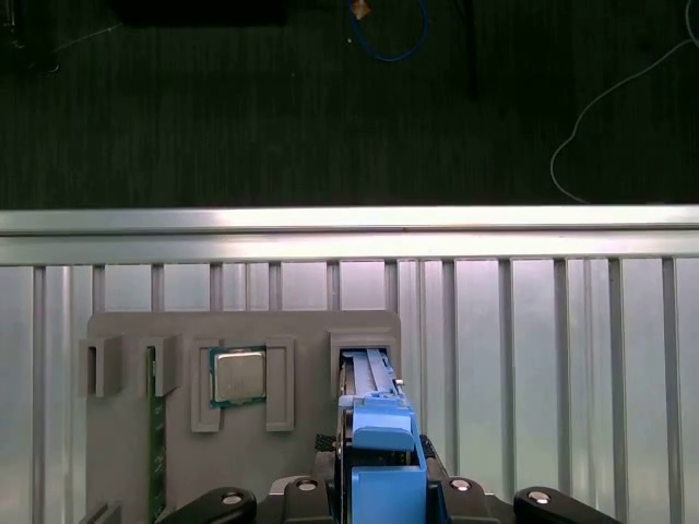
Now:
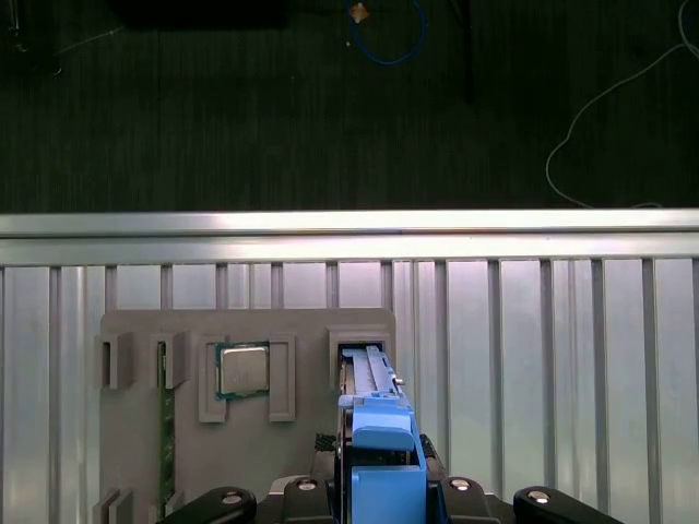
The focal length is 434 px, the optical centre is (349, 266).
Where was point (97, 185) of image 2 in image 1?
[95, 184]
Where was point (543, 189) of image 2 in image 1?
[547, 189]
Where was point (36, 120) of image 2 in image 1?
[33, 118]
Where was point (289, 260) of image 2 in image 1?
[288, 259]
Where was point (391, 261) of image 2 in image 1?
[396, 260]
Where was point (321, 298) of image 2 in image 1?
[322, 300]
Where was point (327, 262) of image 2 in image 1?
[327, 261]
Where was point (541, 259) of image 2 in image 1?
[555, 258]
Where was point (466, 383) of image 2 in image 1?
[476, 390]
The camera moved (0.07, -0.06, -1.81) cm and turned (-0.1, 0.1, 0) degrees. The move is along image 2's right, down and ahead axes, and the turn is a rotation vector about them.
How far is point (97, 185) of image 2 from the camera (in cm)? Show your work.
Match in image 1: (95, 184)
Lens distortion: small
Corrected for the turn = (95, 184) rotated by (0.1, -0.1, 0) degrees = (94, 183)
Shift in x = 94 - 97 = -3 px, too small to triangulate
Depth: about 108.0 cm
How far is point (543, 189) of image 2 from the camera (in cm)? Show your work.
Match in image 1: (547, 189)
Lens distortion: small
Corrected for the turn = (547, 189) rotated by (0.1, -0.1, 0) degrees = (546, 188)
Shift in x = 546 - 543 = 3 px, too small to triangulate
Depth: about 114.2 cm
